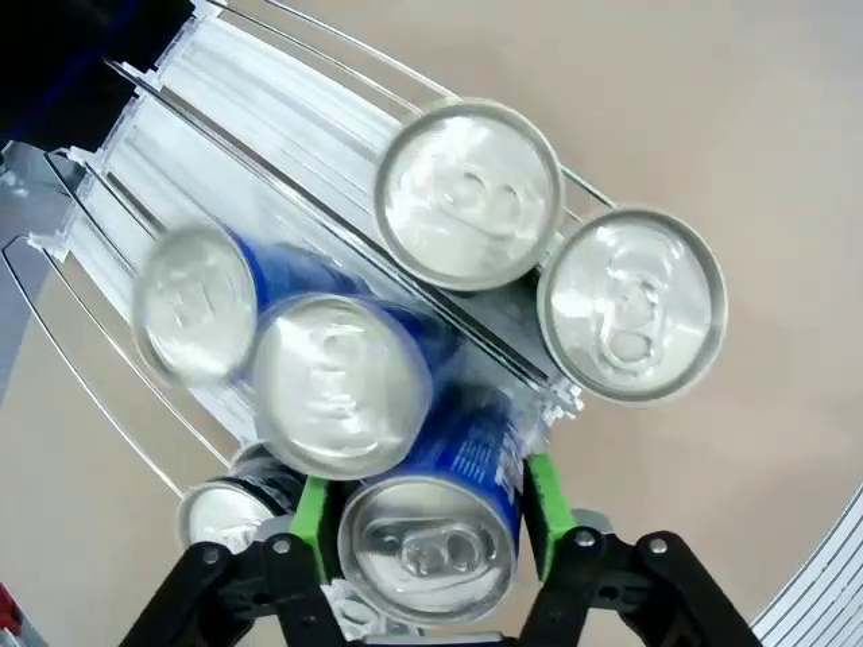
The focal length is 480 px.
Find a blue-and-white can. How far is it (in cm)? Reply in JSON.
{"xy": [348, 370], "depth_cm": 13.1}
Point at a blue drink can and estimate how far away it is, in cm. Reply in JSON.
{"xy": [429, 529], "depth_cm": 11.2}
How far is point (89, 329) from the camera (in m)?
0.310
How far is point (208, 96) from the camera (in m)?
0.285
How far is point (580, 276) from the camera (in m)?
0.121
